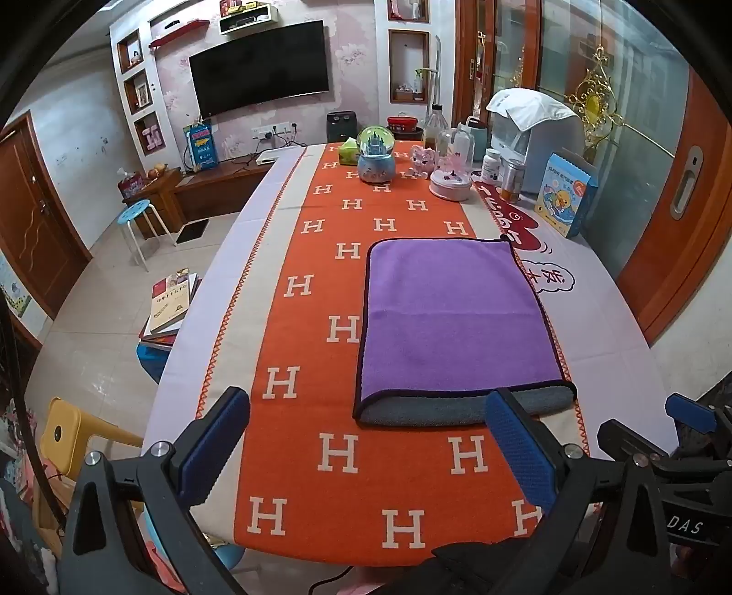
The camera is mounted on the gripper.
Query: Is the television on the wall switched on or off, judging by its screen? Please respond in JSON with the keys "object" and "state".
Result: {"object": "television", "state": "off"}
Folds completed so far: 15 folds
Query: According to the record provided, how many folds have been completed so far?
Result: A total of 15 folds have been completed so far.
Query: How far into the scene is the orange H-patterned table runner at (x=301, y=320), counting from the camera (centimetres)? Tell me briefly.
Result: Close to 42.0 centimeters.
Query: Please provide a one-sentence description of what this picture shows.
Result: The picture shows a domestic room viewed from above a long table, on which a cloth and various household items rest, with dark gripper jaws in the foreground and a television on the far wall.
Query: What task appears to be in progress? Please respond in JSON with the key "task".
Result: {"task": "handling or folding a purple cloth on a table"}
Query: Looking at this photo, what's the depth of the blue carton at (x=565, y=195) (centimetres)? Tell me briefly.
Result: Estimated at 49.8 centimeters.
